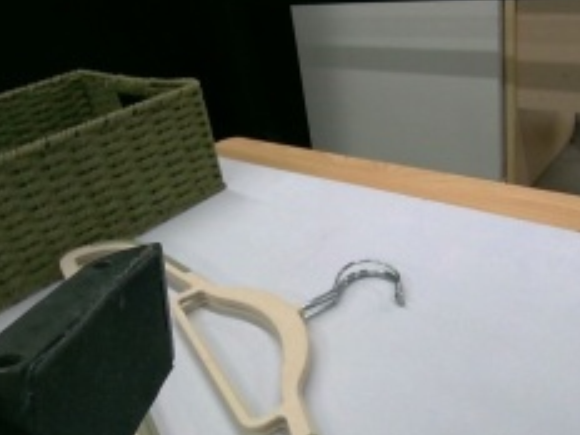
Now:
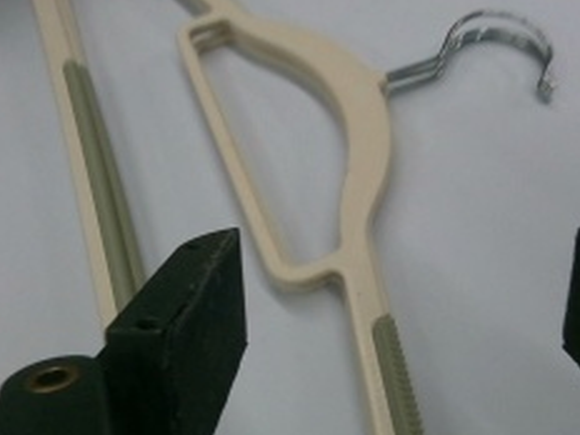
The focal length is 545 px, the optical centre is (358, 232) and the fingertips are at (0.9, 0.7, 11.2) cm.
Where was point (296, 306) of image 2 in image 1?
out of view
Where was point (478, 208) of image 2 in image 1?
[367, 371]
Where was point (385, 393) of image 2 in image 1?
out of view
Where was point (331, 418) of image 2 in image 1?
out of view
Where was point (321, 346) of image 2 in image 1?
out of view
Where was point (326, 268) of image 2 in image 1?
[274, 415]
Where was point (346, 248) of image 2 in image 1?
[286, 403]
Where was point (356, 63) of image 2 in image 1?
[282, 302]
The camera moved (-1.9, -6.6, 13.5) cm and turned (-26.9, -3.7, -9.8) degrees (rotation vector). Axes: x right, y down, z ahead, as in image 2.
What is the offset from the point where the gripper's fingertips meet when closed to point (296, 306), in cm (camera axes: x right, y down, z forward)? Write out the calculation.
Match in image 1: out of view, so can't triangulate
Estimated depth ≈ 18.8 cm
Right of the camera = (x - centre x) × depth / focal length = (296 - 358) × 18.8 / 545 = -2.1 cm
Down from the camera = (y - centre y) × depth / focal length = (306 - 232) × 18.8 / 545 = 2.6 cm
Offset = (right, down, depth) - fingertips = (-2.1, 2.6, 18.8) - (0.9, 0.7, 11.2) = (-3.0, 1.9, 7.6) cm
Between the fingers? no
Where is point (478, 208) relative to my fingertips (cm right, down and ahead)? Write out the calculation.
Match in image 1: (367, 371)
Lens distortion: small
With the camera's turn undone = (367, 371) rotated by (26.9, 3.7, 9.8) degrees = (401, 114)
Parallax in y = 114 - 208 = -94 px
Pixels from centre = 114 - 232 = -118 px
Depth = (focal length × move down - pixels from centre × move ahead) / parallax = (545 × (-6.6) - (-118) × 13.5) / (-94) = (-3597 - (-1593)) / (-94) = -2004 / (-94) = 21.3 cm
Right of the camera = (x - centre x) × depth / focal length = (478 - 358) × 21.3 / 545 = 4.7 cm
Down from the camera = (y - centre y) × depth / focal length = (208 - 232) × 21.3 / 545 = -0.9 cm
Offset = (right, down, depth) - fingertips = (4.7, -0.9, 21.3) - (0.9, 0.7, 11.2) = (3.8, -1.6, 10.1) cm
Between the fingers? no
